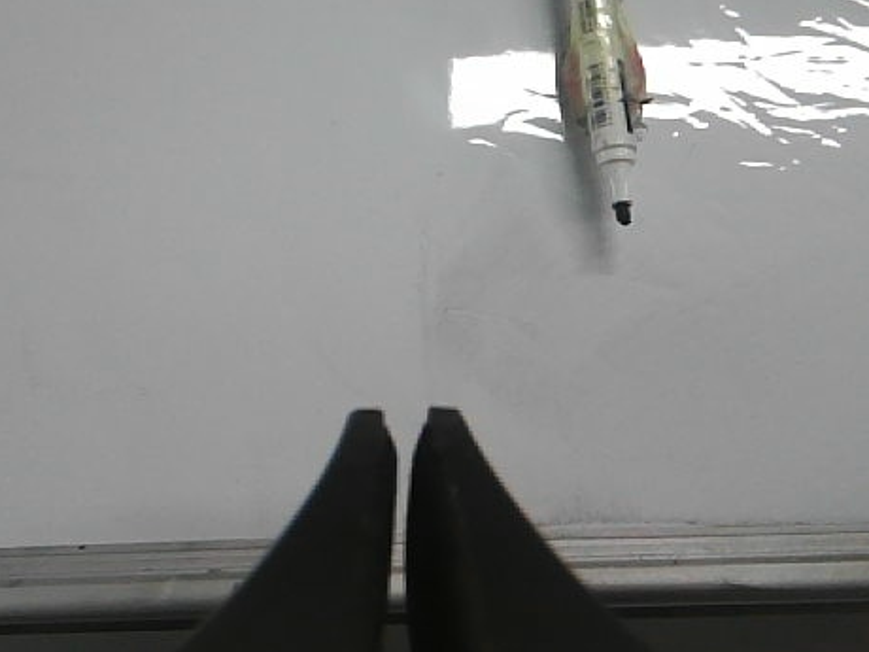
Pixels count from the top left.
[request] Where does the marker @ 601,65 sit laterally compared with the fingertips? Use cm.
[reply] Roughly 7.1 centimetres right for the marker @ 601,65.
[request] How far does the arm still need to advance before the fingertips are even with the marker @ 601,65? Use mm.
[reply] About 217 millimetres, forward only.
